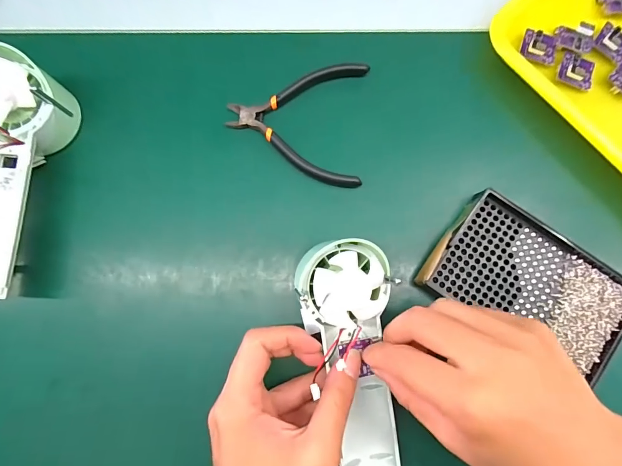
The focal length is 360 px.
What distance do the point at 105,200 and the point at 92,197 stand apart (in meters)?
0.01

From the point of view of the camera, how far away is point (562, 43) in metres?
0.29

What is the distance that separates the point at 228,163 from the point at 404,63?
0.550 feet

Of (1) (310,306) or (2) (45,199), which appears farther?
(2) (45,199)

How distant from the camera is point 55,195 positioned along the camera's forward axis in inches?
12.07

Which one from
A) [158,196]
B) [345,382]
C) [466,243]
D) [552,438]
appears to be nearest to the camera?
[552,438]

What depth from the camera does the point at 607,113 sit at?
11.11 inches

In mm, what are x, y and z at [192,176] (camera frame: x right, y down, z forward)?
(-95, -45, 296)

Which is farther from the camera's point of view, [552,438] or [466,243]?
[466,243]

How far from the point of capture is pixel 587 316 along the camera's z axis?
0.821ft

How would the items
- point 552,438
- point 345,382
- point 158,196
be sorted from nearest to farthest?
point 552,438 → point 345,382 → point 158,196

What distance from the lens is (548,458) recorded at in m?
0.16

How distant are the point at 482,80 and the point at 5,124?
36.5 cm

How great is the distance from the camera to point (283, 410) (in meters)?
0.25

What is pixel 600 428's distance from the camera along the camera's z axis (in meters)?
0.17

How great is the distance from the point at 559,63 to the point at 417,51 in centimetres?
11.9

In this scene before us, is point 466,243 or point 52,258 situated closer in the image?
point 466,243

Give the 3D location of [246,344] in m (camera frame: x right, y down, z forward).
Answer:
(-0.040, 0.069, 0.226)

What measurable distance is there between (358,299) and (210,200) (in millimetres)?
145

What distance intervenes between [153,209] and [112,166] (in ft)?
0.16

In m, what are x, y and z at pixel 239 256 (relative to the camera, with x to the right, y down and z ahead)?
(-0.056, 0.019, 0.287)

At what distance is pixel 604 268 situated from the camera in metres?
0.25

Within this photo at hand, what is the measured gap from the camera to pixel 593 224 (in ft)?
0.91
